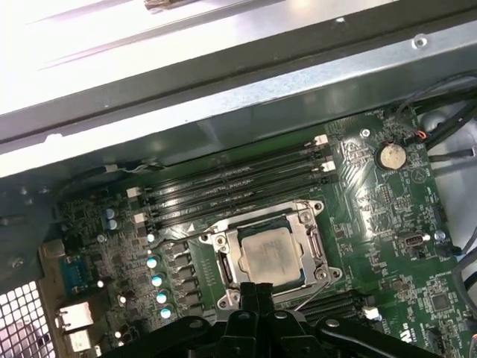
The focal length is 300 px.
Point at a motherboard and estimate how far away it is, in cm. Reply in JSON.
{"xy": [325, 212], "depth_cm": 23.6}
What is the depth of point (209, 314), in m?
0.24
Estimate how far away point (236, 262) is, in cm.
23.1
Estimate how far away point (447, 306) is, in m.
0.23
